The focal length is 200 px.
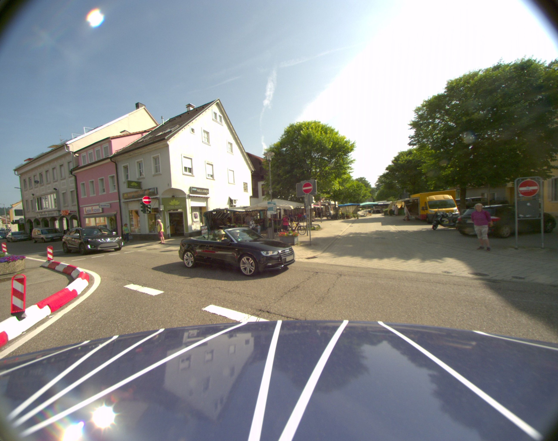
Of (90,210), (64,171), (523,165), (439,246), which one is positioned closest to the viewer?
(439,246)

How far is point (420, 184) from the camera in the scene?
26156 millimetres

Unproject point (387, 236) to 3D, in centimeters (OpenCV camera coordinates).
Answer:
(716, 94, 1303)

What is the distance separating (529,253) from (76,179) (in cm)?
3569

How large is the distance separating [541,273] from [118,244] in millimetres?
18215

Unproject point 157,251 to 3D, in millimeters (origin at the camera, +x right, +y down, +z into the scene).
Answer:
(-7751, 1819, 12385)

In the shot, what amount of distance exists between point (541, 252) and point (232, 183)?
21457 mm

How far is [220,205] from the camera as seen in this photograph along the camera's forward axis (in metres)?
19.8

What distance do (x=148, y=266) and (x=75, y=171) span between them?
22747mm

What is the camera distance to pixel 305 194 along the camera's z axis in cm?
1051

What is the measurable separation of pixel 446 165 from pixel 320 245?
8.99 metres

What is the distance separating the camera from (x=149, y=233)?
1656 centimetres

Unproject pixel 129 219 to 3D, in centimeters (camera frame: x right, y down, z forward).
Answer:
(-1396, -34, 1814)

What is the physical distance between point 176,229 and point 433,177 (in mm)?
22004

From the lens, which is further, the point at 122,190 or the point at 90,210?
the point at 90,210

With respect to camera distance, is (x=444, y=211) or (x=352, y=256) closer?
(x=352, y=256)

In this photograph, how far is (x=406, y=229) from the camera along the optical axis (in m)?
16.1

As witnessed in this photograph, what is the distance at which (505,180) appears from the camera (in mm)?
10712

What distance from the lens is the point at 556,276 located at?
510 cm

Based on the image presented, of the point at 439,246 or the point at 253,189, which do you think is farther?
the point at 253,189

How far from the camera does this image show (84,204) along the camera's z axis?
71.1 feet

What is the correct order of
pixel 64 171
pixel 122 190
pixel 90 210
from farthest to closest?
pixel 64 171 > pixel 90 210 > pixel 122 190

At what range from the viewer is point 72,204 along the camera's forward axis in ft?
75.3
